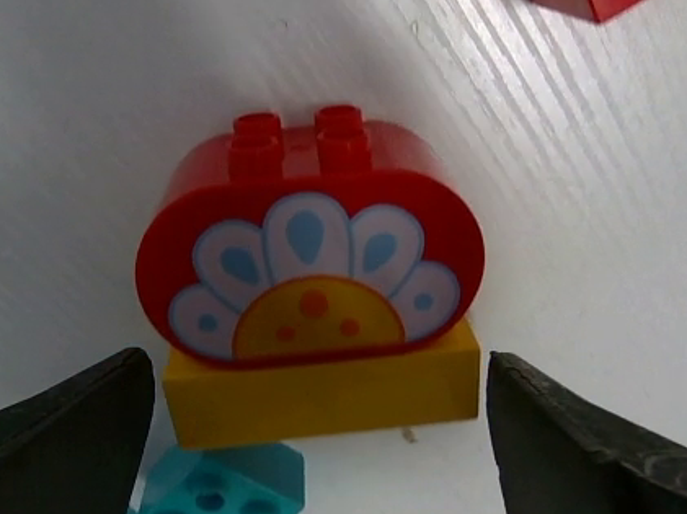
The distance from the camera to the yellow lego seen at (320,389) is 0.13 metres.
